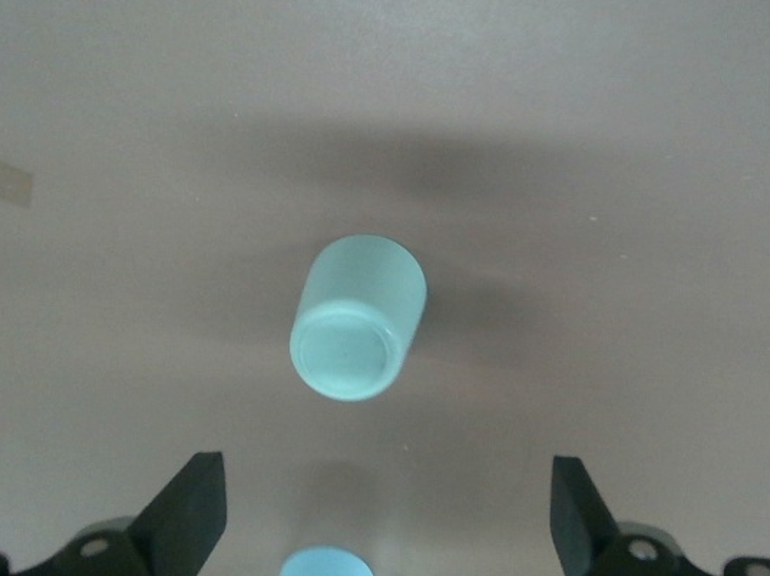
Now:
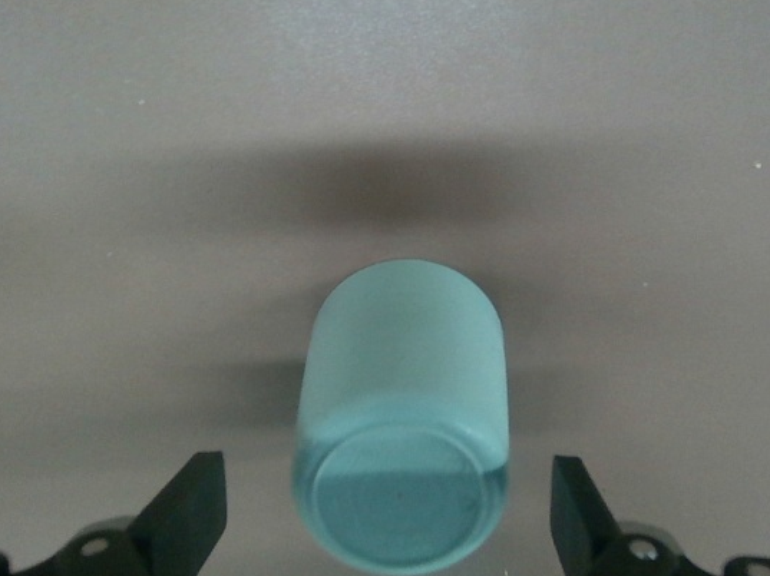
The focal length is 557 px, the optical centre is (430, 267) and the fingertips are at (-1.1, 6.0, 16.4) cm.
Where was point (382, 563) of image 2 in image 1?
[328, 390]
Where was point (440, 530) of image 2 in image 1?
[363, 376]
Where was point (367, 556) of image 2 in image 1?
[321, 384]
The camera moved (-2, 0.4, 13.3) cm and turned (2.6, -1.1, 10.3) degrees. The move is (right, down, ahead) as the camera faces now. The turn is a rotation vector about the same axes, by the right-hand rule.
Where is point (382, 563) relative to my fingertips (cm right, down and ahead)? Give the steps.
Same point in image 1: (328, 390)
Lens distortion: small
Without the rotation = (328, 390) rotated by (-2.6, 1.1, -10.3) degrees = (364, 432)
Disparity in y = 432 - 563 = -131 px
Pixels from centre = 432 - 267 = 165 px
Depth = (focal length * move down - pixels from centre * move ahead) / disparity = (557 * 0.4 - 165 * 13.3) / (-131) = (222.8 - 2194.5) / (-131) = -1971.7 / (-131) = 15.1 cm
Right of the camera = (x - centre x) * depth / focal length = (382 - 430) * 15.1 / 557 = -1.3 cm
Down from the camera = (y - centre y) * depth / focal length = (563 - 267) * 15.1 / 557 = 8.0 cm
From the fingertips = (right, down, depth) - fingertips = (-1.3, 8.0, 15.1) - (-1.1, 6.0, 16.4) = (-0.2, 2.0, -1.3) cm
Between the fingers? no
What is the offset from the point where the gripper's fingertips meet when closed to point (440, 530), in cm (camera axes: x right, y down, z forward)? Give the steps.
Same point in image 1: (363, 376)
Lens distortion: small
Without the rotation = (363, 376) rotated by (-2.6, 1.1, -10.3) degrees = (396, 412)
Disparity in y = 412 - 530 = -118 px
Pixels from centre = 412 - 267 = 145 px
Depth = (focal length * move down - pixels from centre * move ahead) / disparity = (557 * 0.4 - 145 * 13.3) / (-118) = (222.8 - 1928.5) / (-118) = -1705.7 / (-118) = 14.5 cm
Right of the camera = (x - centre x) * depth / focal length = (440 - 430) * 14.5 / 557 = 0.3 cm
Down from the camera = (y - centre y) * depth / focal length = (530 - 267) * 14.5 / 557 = 6.8 cm
From the fingertips = (right, down, depth) - fingertips = (0.3, 6.8, 14.5) - (-1.1, 6.0, 16.4) = (1.4, 0.8, -1.9) cm
Between the fingers? yes
